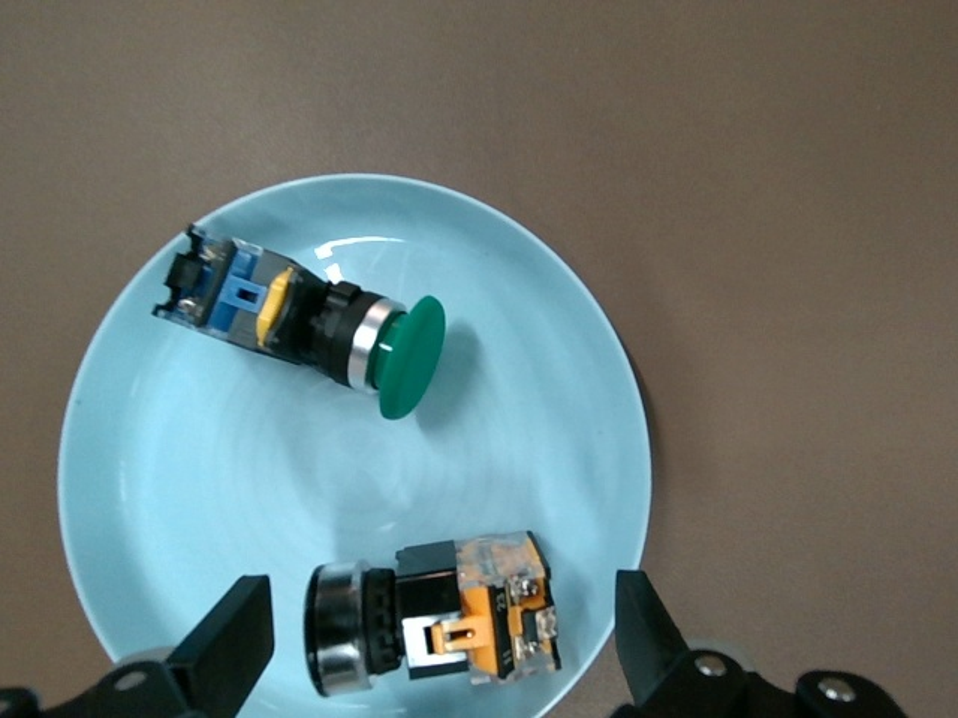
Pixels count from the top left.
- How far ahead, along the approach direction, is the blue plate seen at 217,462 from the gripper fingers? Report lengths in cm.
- About 3.5cm.
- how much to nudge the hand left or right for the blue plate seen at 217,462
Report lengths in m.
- 0.081m left.
